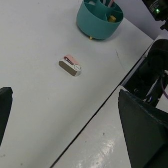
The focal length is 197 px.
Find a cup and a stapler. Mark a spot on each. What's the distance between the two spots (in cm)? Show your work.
Cup: at (95, 25), depth ≈ 62.1 cm
Stapler: at (72, 64), depth ≈ 55.1 cm
Difference in the image plane ≈ 14.8 cm
Depth difference = 62.1 − 55.1 = 7.0 cm
Distance = √(difference in the image plane² + depth difference²) = √(14.8² + 7.0²) = 16.4 cm
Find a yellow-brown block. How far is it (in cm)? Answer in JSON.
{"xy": [112, 18], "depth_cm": 66.0}
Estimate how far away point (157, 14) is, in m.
0.469
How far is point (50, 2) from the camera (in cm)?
72.9
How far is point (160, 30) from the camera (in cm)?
82.9
